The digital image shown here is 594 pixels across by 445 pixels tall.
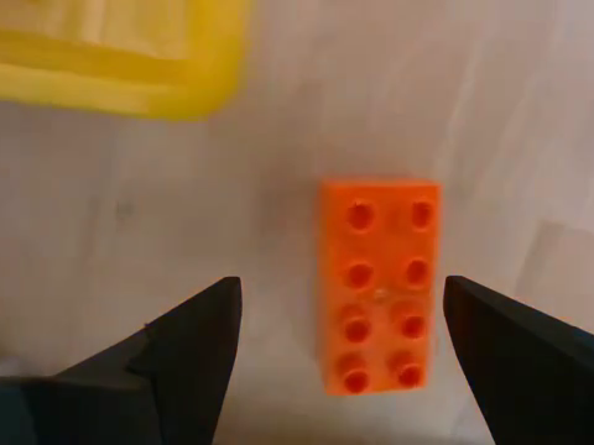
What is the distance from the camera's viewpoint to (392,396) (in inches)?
6.11

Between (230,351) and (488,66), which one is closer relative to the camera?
(230,351)

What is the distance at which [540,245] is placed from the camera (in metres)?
0.153

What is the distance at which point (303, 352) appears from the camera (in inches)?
5.62

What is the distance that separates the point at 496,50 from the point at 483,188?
46 millimetres

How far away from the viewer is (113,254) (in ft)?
0.402

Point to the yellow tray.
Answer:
[87, 50]

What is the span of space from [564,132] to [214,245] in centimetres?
13.1

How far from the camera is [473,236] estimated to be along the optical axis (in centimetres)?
14.6

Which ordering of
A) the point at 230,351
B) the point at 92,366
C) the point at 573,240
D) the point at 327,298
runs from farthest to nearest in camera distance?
the point at 573,240, the point at 327,298, the point at 230,351, the point at 92,366

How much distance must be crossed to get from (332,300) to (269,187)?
0.040m

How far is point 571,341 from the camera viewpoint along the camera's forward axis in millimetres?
69

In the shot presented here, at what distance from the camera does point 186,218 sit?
124 mm

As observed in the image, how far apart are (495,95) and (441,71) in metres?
0.022

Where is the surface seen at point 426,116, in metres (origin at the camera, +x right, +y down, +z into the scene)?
(0.043, -0.035, 0.132)

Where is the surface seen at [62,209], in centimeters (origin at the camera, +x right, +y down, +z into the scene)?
(-6.9, -0.4, 11.7)

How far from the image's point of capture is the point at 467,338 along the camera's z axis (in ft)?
0.283
